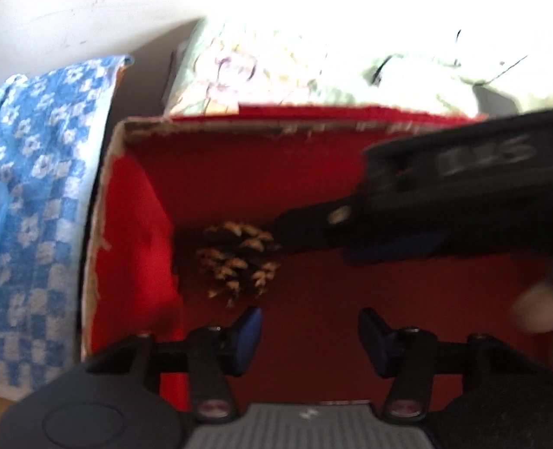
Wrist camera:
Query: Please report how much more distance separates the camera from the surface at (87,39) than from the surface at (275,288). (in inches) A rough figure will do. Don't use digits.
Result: eight inches
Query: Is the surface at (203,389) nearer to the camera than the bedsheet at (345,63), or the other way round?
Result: the surface at (203,389)
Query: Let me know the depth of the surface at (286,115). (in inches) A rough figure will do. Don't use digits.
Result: five inches
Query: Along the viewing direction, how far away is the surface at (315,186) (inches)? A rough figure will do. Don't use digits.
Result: seven inches
